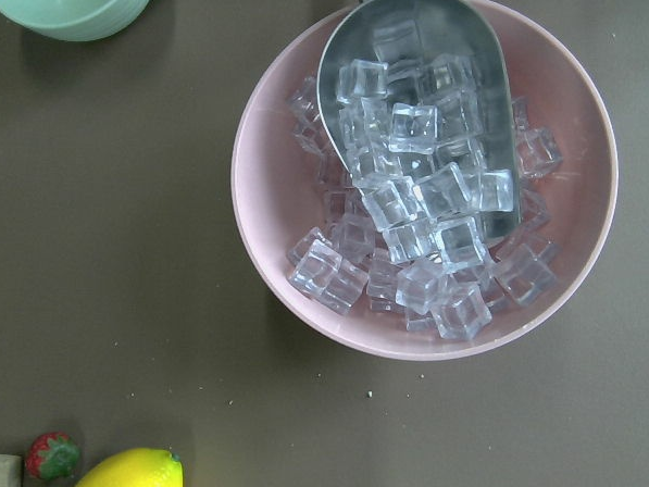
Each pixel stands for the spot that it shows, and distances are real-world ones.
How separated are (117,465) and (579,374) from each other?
0.996 feet

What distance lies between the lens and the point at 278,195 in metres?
0.316

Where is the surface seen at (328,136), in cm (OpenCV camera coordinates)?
(0.2, -6.0, 28.1)

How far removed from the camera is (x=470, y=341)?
262 mm

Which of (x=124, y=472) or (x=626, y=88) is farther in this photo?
(x=626, y=88)

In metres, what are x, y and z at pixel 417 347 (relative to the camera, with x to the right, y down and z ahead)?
(0.049, 0.055, 0.266)

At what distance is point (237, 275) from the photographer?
1.211 ft

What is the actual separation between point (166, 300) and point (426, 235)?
206mm

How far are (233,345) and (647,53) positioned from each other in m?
0.360

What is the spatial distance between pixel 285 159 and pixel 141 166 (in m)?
0.136

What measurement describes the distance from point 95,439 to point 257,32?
33.1 cm

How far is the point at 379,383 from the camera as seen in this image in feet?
1.134

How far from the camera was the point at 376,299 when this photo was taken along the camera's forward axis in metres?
0.312

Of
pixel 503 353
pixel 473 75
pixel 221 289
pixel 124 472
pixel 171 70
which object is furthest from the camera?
pixel 171 70

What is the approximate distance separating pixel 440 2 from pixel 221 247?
0.719 feet

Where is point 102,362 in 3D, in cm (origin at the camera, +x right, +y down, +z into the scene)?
(-16.5, 8.9, 37.3)

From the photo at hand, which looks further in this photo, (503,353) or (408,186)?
(503,353)

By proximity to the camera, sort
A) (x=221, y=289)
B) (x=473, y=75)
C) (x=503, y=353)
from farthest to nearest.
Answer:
(x=221, y=289)
(x=503, y=353)
(x=473, y=75)

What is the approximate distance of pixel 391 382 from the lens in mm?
345

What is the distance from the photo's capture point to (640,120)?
34.9 cm

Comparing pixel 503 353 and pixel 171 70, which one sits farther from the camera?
pixel 171 70

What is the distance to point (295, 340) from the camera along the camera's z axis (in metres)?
0.357

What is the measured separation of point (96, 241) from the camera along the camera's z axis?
1.270ft
